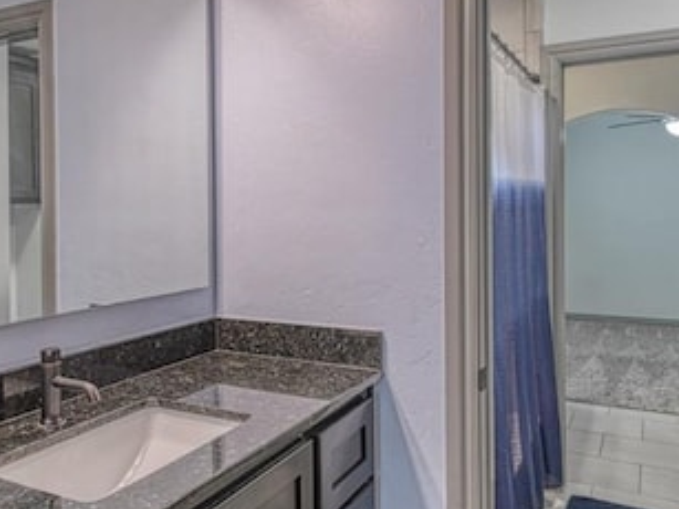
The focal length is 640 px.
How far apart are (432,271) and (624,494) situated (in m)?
2.05

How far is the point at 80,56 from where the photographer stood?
1541 mm

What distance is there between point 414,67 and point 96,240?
94 centimetres

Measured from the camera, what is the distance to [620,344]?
6080 millimetres

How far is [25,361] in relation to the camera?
1.38 meters

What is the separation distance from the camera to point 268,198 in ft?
6.13

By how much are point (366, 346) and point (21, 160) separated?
987 mm

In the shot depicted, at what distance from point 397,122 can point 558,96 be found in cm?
185

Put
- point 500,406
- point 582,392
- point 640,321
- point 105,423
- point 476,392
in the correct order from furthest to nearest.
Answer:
point 640,321 > point 582,392 > point 500,406 > point 476,392 > point 105,423

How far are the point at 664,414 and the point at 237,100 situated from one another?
3690 mm

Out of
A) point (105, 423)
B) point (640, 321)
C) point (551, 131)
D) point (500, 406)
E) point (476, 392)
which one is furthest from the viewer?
point (640, 321)

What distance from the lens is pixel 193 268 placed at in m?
1.86

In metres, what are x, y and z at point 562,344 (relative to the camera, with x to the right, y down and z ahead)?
(1.10, 0.43, 3.35)

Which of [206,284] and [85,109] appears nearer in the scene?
[85,109]

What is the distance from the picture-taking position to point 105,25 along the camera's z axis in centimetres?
160

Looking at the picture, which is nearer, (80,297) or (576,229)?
(80,297)

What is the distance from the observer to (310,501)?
1431 mm

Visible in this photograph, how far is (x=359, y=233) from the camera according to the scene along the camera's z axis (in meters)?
1.75

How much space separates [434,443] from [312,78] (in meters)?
1.03

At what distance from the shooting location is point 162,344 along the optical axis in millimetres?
1747

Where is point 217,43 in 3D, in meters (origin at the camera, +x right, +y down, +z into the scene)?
(-0.38, -0.65, 1.88)

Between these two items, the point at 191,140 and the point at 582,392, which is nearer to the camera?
the point at 191,140

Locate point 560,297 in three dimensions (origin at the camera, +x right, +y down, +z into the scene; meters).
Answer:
(1.10, 0.20, 3.34)
